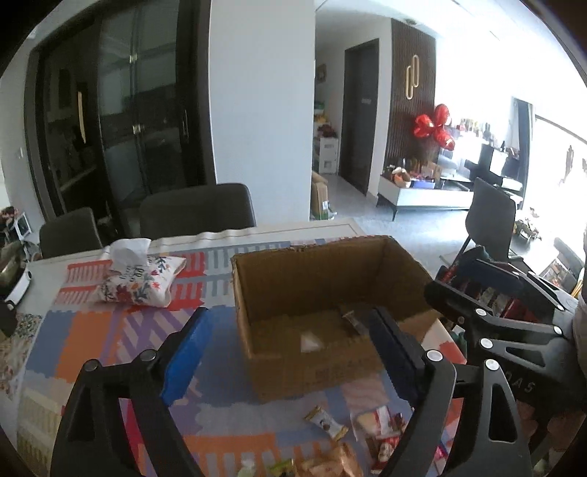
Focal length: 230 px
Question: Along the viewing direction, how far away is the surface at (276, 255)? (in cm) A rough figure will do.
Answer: 29 cm.

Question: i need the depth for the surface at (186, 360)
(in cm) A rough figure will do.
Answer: 9 cm.

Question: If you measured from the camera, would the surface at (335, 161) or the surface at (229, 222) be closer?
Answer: The surface at (229, 222).

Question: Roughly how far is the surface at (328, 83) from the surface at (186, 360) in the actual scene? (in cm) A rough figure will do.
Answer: 423 cm.

